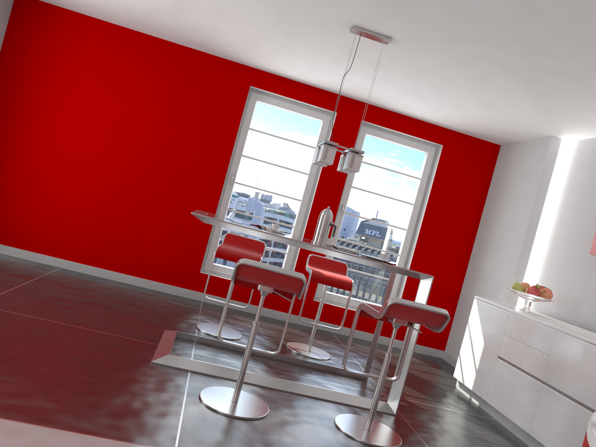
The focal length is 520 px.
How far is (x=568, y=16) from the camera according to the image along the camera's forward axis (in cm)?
284

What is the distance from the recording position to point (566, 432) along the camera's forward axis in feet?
10.9

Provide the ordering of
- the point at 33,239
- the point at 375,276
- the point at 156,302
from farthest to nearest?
the point at 375,276 > the point at 33,239 > the point at 156,302

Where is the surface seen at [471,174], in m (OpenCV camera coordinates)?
(2.03, -0.57, 6.03)

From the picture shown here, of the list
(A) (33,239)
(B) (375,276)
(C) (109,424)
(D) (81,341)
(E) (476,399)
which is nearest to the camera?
(C) (109,424)

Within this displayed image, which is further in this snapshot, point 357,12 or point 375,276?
point 375,276

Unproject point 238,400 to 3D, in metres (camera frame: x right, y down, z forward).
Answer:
(-0.35, 1.04, 3.05)

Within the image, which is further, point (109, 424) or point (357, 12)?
point (357, 12)

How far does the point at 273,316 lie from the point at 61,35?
3.69m

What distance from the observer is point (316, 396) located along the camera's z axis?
3.48 metres

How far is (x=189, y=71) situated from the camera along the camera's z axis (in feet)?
18.1

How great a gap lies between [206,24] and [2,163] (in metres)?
2.58

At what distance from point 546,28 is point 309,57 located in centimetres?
221

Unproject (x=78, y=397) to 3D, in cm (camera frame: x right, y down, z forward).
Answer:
(-108, 86, 254)

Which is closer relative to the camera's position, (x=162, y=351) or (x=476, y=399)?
(x=162, y=351)

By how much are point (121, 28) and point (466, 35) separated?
11.9ft

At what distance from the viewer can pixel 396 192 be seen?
19.8ft

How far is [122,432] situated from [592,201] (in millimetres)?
4296

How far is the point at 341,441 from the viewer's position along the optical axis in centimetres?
288

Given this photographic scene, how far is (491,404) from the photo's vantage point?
4160 millimetres

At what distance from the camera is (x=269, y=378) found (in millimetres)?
3501

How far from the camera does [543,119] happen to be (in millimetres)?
4709

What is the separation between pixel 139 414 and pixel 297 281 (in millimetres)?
1033
